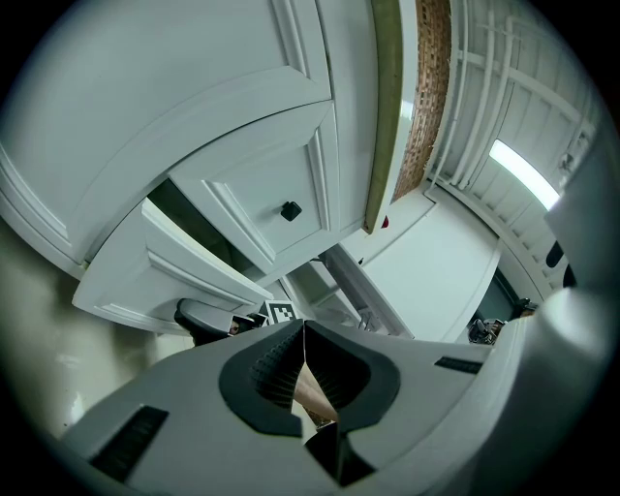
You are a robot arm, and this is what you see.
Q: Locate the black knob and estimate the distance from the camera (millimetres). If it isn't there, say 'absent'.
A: (x=291, y=210), 227 mm
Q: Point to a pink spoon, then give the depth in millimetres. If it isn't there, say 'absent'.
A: absent
